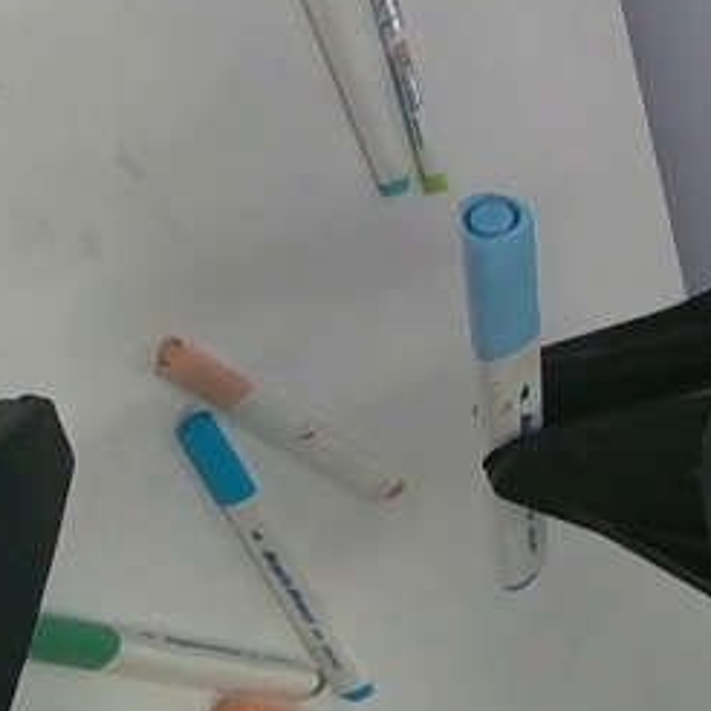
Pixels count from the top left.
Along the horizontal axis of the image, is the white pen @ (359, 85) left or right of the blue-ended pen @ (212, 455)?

right

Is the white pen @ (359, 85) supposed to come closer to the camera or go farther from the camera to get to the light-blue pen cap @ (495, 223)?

closer

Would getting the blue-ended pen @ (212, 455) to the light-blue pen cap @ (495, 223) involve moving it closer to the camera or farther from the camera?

closer

